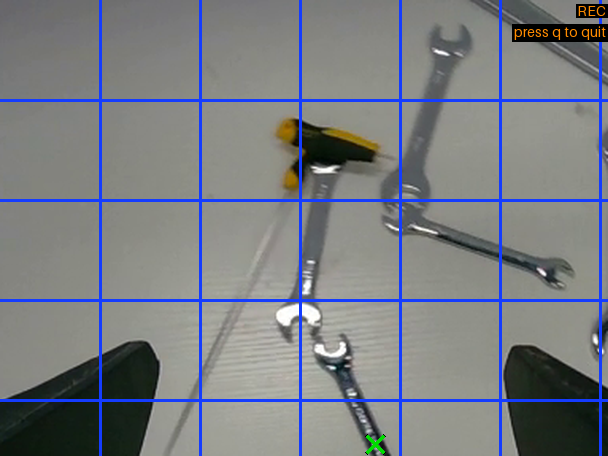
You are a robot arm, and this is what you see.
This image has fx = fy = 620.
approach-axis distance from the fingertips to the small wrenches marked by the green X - 0.088m.
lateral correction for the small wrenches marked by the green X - Right.
